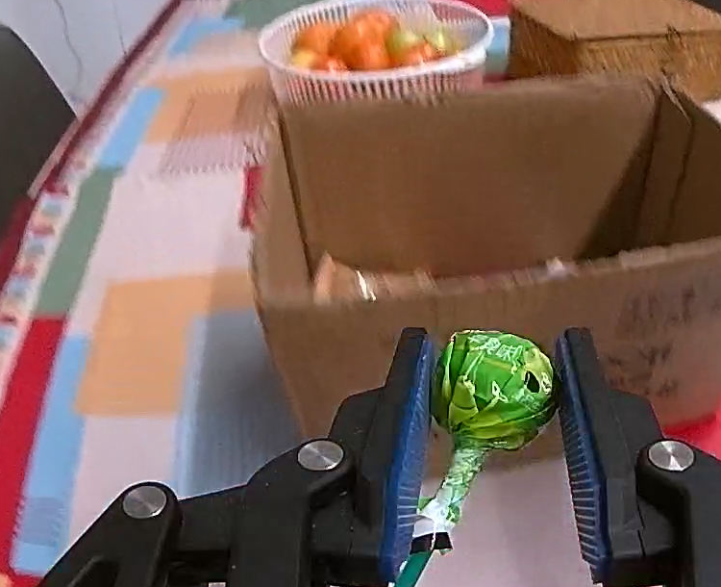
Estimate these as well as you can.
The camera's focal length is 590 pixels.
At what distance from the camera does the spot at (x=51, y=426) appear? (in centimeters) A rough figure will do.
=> 35 cm
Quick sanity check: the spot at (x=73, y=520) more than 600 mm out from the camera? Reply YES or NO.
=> NO
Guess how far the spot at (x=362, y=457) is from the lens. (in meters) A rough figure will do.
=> 0.08 m
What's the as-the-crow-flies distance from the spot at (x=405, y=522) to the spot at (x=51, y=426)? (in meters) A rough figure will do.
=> 0.35 m
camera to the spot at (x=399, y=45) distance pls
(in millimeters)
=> 592 mm
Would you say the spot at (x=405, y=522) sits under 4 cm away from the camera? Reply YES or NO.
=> NO
